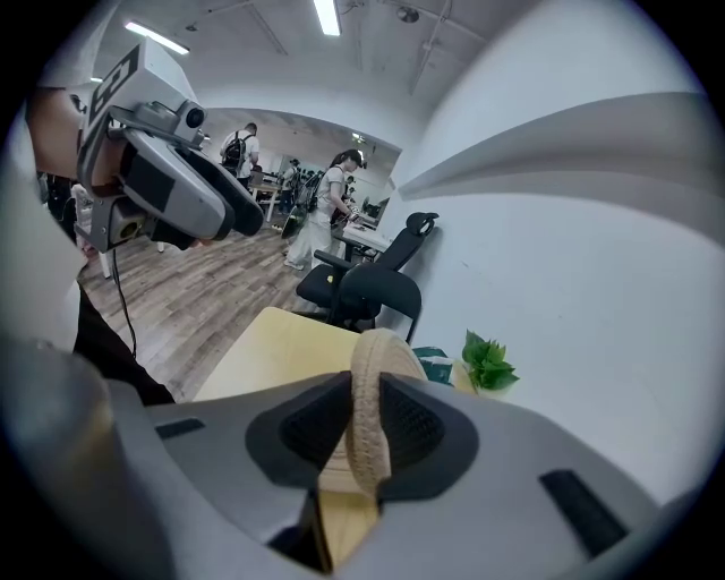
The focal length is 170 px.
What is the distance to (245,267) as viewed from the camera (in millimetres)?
1665

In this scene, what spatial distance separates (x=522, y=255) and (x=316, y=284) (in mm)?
1113

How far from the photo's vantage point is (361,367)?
115 mm

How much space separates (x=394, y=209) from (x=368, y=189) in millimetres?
2294

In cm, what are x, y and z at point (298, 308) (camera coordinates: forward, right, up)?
(150.6, -61.6, -17.1)

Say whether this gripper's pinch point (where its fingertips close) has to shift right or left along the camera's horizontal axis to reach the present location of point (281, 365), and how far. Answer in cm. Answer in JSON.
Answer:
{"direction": "left", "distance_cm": 15.3}

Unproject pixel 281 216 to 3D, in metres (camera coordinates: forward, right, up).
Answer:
(3.896, -2.132, 1.857)

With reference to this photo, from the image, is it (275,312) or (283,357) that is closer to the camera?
(283,357)

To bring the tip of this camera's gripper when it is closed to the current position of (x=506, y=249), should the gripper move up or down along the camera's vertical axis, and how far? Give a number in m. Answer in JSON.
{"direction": "up", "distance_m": 0.189}

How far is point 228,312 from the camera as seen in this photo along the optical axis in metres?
1.112

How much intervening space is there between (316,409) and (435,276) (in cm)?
92.2

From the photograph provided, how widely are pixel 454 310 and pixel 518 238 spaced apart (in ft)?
1.173

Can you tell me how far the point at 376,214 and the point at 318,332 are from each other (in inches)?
173.38

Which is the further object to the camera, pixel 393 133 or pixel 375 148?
pixel 375 148

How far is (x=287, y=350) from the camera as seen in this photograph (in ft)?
1.071

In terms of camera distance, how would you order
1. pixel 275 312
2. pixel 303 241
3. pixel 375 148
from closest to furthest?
pixel 275 312
pixel 303 241
pixel 375 148

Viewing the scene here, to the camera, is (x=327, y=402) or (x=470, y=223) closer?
(x=327, y=402)

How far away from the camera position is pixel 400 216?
2262 mm

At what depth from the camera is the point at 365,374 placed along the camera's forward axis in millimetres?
110

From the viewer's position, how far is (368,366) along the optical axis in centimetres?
11.5

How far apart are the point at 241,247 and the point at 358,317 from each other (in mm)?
1979

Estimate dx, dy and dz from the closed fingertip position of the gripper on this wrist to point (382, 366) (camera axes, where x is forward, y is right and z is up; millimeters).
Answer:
(10, 19, -2)

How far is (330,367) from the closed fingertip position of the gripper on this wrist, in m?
0.256

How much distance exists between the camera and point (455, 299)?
669 millimetres

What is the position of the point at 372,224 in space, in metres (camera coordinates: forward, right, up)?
(3.786, 0.149, 1.501)

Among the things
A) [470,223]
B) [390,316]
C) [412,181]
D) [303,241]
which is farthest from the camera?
[303,241]

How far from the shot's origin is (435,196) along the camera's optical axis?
1250 millimetres
